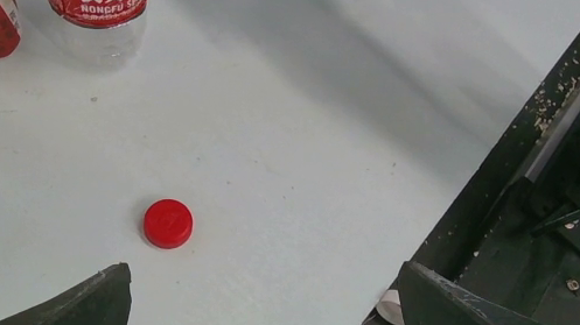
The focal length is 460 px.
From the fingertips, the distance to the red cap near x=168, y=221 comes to 161 mm.
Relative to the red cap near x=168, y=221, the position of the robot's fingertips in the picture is lower.
